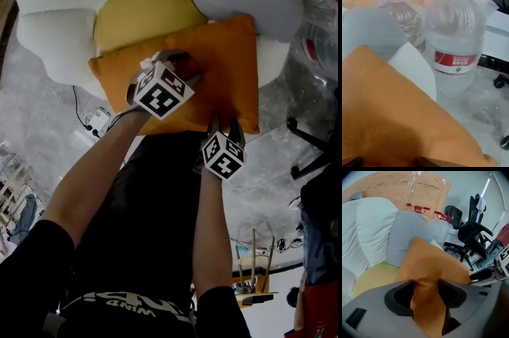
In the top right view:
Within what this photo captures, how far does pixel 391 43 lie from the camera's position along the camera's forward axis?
0.285 metres

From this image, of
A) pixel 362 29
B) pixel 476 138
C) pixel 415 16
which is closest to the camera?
pixel 362 29

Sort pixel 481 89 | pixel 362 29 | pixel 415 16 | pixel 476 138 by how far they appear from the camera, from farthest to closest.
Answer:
pixel 481 89, pixel 476 138, pixel 415 16, pixel 362 29

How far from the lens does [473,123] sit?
0.513 metres

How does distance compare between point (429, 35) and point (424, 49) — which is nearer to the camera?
point (429, 35)

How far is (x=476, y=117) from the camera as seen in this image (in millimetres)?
533

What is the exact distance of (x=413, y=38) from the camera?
43.7cm

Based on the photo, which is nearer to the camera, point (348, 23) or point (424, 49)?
point (348, 23)

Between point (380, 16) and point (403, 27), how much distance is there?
0.122 m

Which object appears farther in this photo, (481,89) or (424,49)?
(481,89)

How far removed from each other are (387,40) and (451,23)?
0.244 meters

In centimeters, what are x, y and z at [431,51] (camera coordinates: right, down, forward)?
(3.0, -14.0, 47.5)

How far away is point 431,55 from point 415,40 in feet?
0.314

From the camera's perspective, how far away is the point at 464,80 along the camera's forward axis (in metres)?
0.549

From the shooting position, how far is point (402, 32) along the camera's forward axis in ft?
1.011

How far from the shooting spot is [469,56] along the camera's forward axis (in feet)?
1.459

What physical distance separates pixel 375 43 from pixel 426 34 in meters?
0.229

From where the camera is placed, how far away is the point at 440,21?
0.390 m

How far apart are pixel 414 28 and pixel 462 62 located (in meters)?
0.236

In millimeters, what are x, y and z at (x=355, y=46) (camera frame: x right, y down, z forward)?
(-205, -128, 275)

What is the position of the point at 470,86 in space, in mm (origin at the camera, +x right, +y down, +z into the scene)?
(266, 14, 647)

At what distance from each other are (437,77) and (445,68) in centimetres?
6.7

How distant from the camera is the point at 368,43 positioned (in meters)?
0.275
